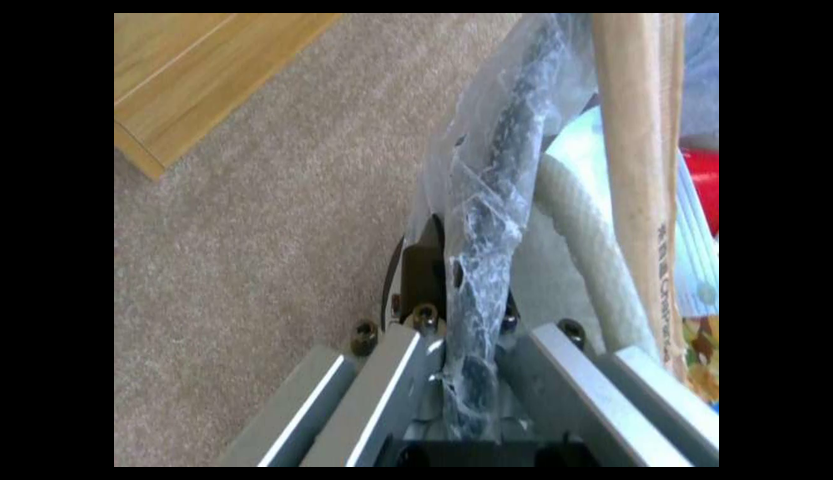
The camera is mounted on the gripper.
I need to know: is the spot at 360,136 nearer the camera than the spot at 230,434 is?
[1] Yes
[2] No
2
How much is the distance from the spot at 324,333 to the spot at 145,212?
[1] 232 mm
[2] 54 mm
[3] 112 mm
1
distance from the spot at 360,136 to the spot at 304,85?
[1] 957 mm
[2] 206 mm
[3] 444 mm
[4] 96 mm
4
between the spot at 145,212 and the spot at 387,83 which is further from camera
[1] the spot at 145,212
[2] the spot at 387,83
2
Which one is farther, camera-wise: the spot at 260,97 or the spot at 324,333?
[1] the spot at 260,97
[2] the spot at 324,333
1
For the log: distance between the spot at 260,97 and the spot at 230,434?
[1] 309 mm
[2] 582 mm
1
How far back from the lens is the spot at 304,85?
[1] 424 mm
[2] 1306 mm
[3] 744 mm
1
